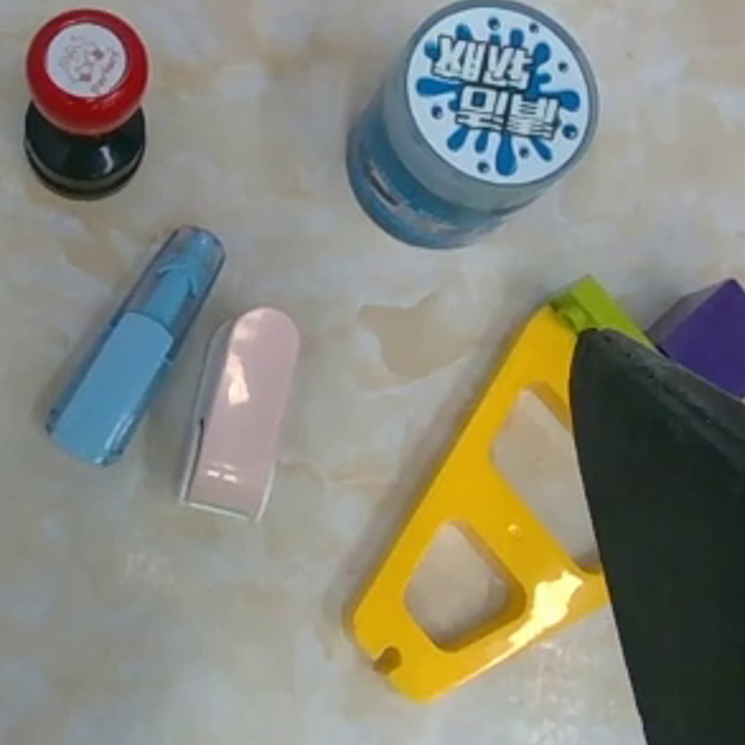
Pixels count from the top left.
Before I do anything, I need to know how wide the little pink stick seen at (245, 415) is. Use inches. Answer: Somewhere near 1.1 in.
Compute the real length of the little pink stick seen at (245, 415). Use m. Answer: close to 0.062 m
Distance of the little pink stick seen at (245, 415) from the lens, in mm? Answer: That's 331 mm.
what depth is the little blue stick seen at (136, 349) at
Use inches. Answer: I'd say 13.9 in.
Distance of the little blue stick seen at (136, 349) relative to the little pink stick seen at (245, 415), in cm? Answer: approx 4.4 cm
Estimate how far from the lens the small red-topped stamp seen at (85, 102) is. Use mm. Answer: I'd estimate 312 mm.
